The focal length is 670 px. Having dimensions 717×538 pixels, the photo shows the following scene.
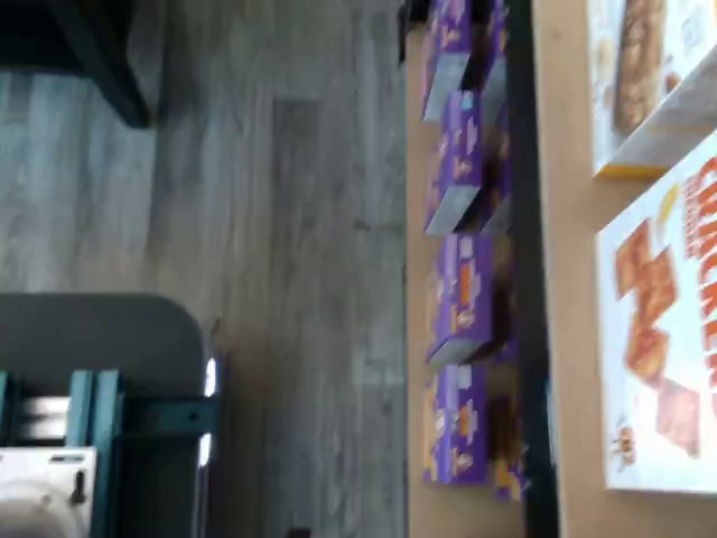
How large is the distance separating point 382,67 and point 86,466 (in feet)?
2.844

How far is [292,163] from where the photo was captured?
116.7 cm

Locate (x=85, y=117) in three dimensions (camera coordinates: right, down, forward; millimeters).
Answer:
(-483, -280, 1164)

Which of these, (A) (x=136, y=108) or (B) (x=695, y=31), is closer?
(B) (x=695, y=31)

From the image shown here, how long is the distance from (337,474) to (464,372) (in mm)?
323

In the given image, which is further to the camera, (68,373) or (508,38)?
(68,373)

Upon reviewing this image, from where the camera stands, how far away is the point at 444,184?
0.925 meters

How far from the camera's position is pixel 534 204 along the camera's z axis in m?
0.424

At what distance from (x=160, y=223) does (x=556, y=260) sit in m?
0.864

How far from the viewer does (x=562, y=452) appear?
0.357 metres

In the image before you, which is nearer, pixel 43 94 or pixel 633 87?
pixel 633 87

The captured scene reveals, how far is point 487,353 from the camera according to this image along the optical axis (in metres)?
0.973

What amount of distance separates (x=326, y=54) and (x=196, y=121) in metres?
0.266

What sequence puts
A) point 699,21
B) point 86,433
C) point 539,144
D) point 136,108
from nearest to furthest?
point 699,21
point 539,144
point 86,433
point 136,108

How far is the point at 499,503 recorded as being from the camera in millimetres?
969

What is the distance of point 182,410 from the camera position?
699mm

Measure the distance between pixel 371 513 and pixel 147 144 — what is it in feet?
2.330

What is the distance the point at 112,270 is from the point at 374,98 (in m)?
0.539

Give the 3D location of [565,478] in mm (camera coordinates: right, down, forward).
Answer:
(103, 102, 353)

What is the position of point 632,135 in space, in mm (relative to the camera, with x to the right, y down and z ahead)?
(136, -75, 350)

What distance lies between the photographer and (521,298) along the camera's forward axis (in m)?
0.432

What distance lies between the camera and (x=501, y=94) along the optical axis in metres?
0.945

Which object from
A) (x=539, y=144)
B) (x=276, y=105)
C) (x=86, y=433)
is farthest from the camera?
(x=276, y=105)
